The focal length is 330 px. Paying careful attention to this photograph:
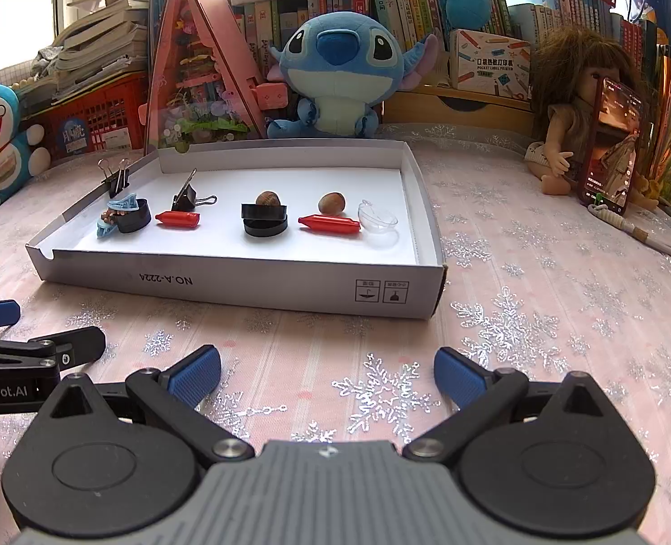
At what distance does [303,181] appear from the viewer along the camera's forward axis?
321 mm

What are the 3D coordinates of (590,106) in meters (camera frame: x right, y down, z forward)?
(0.313, -0.202, 0.283)

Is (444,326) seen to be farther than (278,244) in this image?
No

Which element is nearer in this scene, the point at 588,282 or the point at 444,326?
the point at 444,326

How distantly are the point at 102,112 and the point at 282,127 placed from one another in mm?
374

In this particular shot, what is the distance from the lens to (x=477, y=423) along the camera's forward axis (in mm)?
64

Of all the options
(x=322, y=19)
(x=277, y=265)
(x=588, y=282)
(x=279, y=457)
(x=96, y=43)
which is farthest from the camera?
(x=96, y=43)

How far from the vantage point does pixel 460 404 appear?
0.110 meters

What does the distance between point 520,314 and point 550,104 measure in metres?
0.345

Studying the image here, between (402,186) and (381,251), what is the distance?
11.4 centimetres

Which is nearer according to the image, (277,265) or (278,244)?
(277,265)

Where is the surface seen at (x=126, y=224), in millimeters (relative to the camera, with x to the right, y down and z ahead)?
(-178, -41, 244)

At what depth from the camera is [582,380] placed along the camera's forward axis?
72mm

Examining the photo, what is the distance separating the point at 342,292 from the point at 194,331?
0.270 ft

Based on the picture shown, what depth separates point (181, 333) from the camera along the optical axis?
6.51 inches

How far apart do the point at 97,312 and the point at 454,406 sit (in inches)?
8.30

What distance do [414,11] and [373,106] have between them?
21.9cm

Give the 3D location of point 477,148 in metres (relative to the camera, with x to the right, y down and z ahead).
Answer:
(0.196, -0.170, 0.412)

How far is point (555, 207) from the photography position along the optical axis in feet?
0.972

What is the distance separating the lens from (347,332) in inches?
6.70

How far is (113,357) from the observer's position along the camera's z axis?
0.148 meters

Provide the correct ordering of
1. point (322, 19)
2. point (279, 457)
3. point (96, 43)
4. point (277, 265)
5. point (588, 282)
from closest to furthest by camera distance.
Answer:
1. point (279, 457)
2. point (277, 265)
3. point (588, 282)
4. point (322, 19)
5. point (96, 43)

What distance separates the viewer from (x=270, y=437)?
0.124 m
